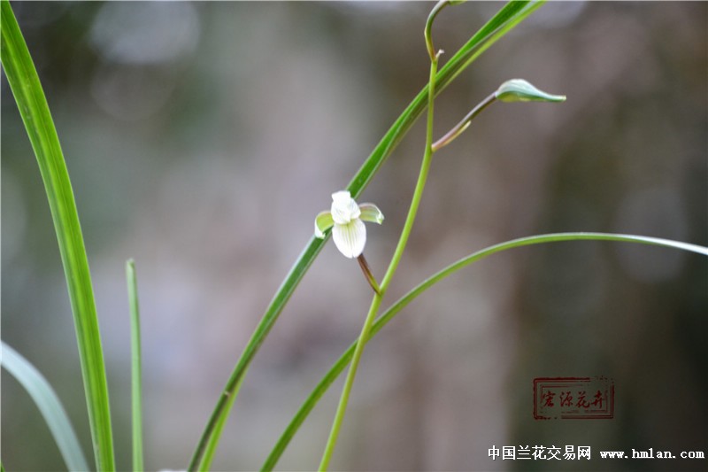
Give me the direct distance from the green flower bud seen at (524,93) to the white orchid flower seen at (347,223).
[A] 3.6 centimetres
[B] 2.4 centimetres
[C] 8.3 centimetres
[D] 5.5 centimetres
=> [C] 8.3 centimetres
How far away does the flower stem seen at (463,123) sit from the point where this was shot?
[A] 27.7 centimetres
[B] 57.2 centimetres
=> [A] 27.7 centimetres
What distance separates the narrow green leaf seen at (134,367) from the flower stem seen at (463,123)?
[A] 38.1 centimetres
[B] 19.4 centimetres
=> [B] 19.4 centimetres
